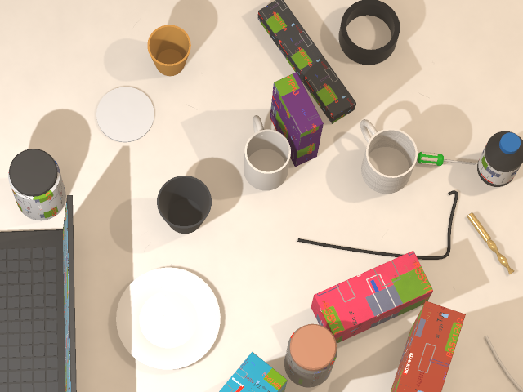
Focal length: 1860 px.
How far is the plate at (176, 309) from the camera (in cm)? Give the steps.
Physical size ≈ 15.7 cm
Opposite edges: (131, 354), (204, 282)
Size in pixels = √((204 − 131)² + (354 − 282)²) = 103 px
Distance = focal length × physical size / size in pixels = 1860 × 15.7 / 103 = 283.5 cm
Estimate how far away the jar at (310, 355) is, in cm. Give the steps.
Physical size ≈ 7.0 cm
Opposite edges: (287, 349), (334, 361)
Size in pixels = √((334 − 287)² + (361 − 349)²) = 49 px
Distance = focal length × physical size / size in pixels = 1860 × 7.0 / 49 = 265.7 cm
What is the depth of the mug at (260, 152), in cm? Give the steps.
Physical size ≈ 7.2 cm
Opposite edges: (244, 150), (289, 158)
Size in pixels = √((289 − 244)² + (158 − 150)²) = 46 px
Distance = focal length × physical size / size in pixels = 1860 × 7.2 / 46 = 291.1 cm
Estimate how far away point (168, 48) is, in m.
2.947
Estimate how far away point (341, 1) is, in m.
2.982
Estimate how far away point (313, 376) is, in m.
2.711
